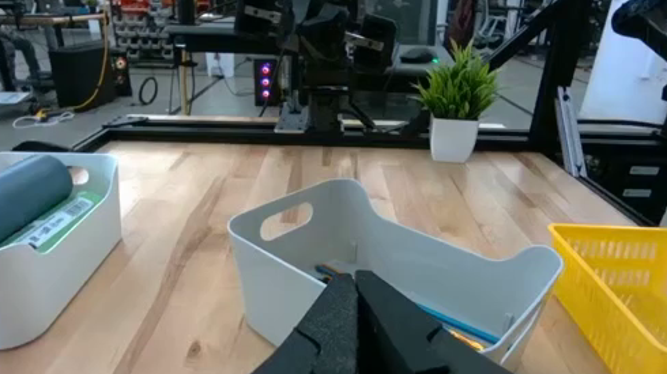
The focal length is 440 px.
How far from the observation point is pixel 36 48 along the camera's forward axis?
11.846 ft

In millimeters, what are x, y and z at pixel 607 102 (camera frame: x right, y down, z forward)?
(1599, -489, 2679)

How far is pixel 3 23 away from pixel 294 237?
3.72 meters

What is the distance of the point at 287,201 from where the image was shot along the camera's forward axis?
1.140 feet

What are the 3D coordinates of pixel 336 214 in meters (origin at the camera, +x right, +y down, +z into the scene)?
(0.002, 0.024, 0.386)

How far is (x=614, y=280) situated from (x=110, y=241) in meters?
0.45

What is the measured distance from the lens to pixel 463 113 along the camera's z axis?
26.20 inches

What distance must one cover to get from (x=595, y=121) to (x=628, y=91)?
6.798 ft

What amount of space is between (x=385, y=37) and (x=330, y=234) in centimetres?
26.1

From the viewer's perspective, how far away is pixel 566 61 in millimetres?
705

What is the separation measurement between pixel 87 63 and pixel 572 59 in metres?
3.48

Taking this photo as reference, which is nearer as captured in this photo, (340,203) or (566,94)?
(340,203)

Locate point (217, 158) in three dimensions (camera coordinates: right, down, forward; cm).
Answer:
(-17.8, -4.3, 66.8)

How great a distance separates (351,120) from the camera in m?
0.80

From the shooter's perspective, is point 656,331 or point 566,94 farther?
point 566,94

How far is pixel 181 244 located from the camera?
16.94 inches

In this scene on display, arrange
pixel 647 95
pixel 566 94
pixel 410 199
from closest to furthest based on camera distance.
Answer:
pixel 410 199, pixel 566 94, pixel 647 95

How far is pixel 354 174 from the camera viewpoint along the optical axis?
629 mm

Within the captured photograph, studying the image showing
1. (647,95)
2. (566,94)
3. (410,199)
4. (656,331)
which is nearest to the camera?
(656,331)

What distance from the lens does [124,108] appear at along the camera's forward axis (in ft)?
11.10

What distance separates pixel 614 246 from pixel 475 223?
5.78 inches

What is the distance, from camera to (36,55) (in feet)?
11.34

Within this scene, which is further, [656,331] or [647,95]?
[647,95]
